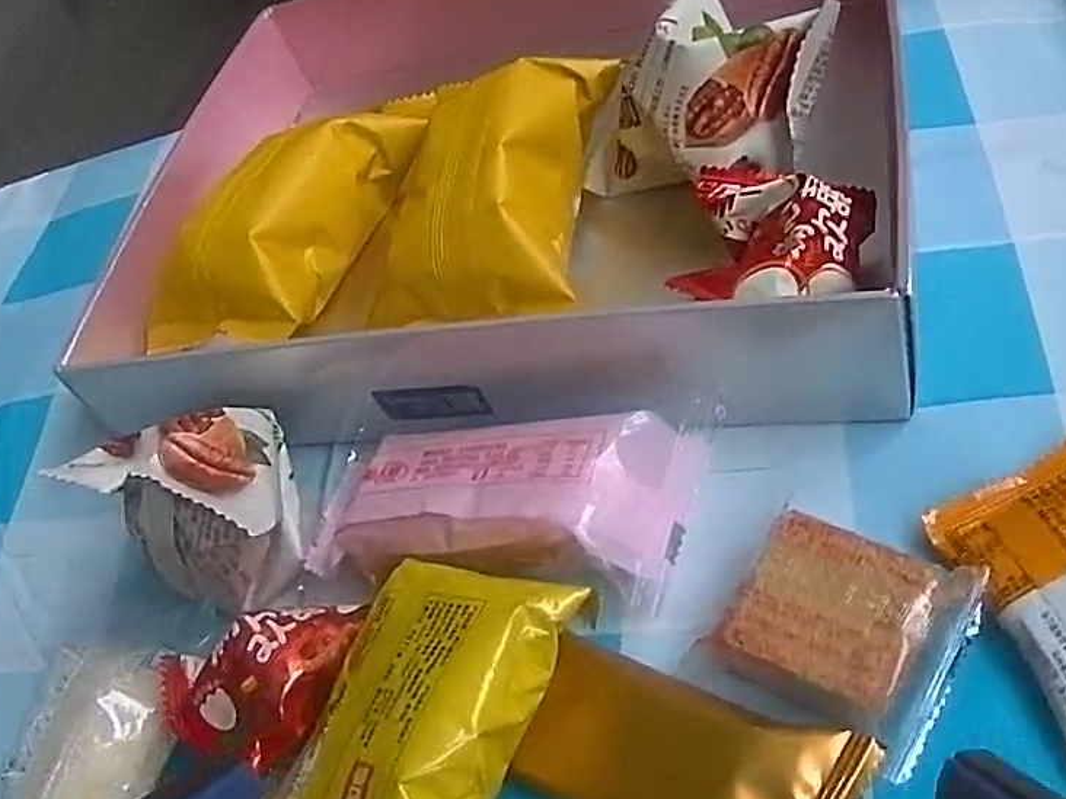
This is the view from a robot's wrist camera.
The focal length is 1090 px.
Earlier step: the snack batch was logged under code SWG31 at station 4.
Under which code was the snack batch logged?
SWG31

The walnut pack at 208,499 — depth (cm)? No need to be exact. Answer in JSON.
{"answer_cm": 25}

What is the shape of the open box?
The open box is rectangular.

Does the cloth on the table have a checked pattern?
Yes, it does.

Is the breadth of the orange wafer square at 827,616 smaller than 10 cm? Answer in JSON.
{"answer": true}

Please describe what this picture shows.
The picture shows individually wrapped snacks and sweets, some inside an open box and others lying in front of it on a blue and white checked cloth.

